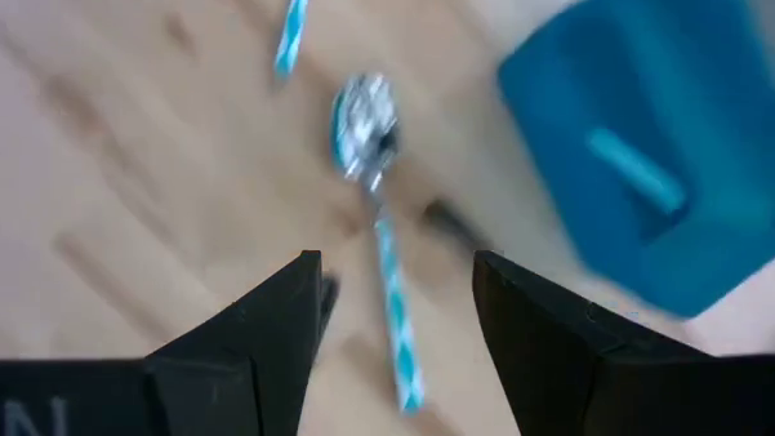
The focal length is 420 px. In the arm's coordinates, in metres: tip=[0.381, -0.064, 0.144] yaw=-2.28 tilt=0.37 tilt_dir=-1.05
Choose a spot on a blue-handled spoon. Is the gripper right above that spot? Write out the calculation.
Blue-handled spoon: pixel (373, 191)
Spot straight below the gripper: (353, 229)
Gap right in the image ≈ 0.012 m
Gap up in the image ≈ 0.023 m
Image right, in the arm's axes = (cos(yaw), sin(yaw)) = (cos(-2.28), sin(-2.28)) = (-0.651, -0.759)
Image up, in the arm's axes = (-sin(yaw), cos(yaw)) = (0.759, -0.651)
Move = gap right · image right + gap up · image up = 0.012 · (-0.651, -0.759) + 0.023 · (0.759, -0.651) = (0.010, -0.024) m
Target = tip + move = (0.381, -0.064) + (0.010, -0.024) = (0.391, -0.088) m
Distance to move = √(0.010² + (-0.024)²) = 0.026 m
Lined up (within 0.02 m)? 0.026 ≥ 0.02, so no
